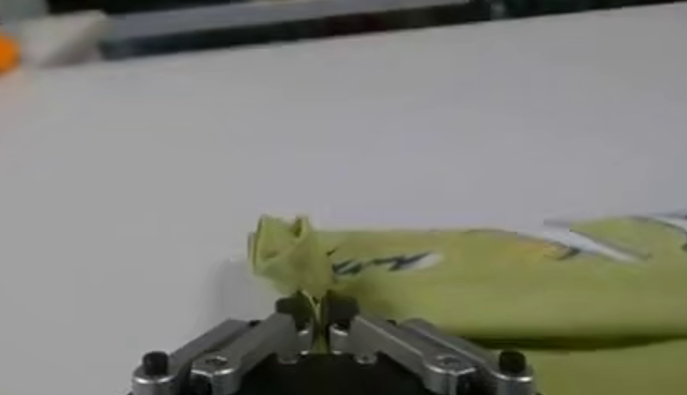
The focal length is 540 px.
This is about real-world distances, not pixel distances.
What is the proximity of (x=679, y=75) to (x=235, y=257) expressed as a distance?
0.37 metres

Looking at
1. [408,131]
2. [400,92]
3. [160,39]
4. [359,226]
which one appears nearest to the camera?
[359,226]

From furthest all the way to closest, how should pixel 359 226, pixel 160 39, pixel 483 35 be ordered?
pixel 160 39
pixel 483 35
pixel 359 226

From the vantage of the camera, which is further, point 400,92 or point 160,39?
point 160,39

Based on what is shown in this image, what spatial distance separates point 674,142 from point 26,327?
1.256ft

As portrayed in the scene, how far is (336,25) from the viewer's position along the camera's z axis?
120.0 centimetres

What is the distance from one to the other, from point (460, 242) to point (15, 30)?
2.633ft

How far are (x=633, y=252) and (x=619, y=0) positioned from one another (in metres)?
1.17

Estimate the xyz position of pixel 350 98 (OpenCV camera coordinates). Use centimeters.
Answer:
(0.4, -8.0, 44.0)

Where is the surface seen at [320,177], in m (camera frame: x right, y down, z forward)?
(-0.015, -0.013, 0.343)

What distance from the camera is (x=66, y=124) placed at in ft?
1.44

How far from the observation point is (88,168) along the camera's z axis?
0.37m

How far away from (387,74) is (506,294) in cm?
26.6

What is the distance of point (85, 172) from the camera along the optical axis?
0.37 meters

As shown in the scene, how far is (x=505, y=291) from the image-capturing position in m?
0.26

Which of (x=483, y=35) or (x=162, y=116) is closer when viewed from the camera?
(x=162, y=116)

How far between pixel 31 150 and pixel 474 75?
0.37m

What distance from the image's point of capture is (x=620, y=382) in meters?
0.23

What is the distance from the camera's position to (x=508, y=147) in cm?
36.0

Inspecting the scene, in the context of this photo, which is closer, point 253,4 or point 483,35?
point 483,35

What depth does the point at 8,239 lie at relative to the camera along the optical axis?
0.30m

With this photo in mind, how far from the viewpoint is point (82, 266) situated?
28.1 centimetres

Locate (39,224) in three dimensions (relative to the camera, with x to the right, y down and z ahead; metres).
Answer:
(-0.189, 0.017, 0.317)
